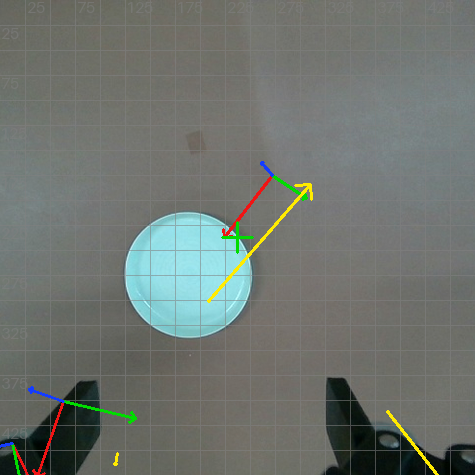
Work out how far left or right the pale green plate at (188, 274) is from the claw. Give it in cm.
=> Left 6.5cm
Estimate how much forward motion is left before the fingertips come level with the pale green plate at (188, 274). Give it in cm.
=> 40.7cm
